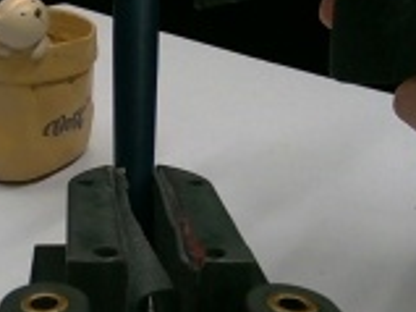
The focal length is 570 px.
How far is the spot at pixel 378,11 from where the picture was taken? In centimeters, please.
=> 12.6 centimeters
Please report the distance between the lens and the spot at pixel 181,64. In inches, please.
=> 20.0 inches
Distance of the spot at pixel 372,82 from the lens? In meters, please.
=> 0.131 meters
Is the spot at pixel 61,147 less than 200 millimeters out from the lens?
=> no
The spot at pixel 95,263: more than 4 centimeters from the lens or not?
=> yes
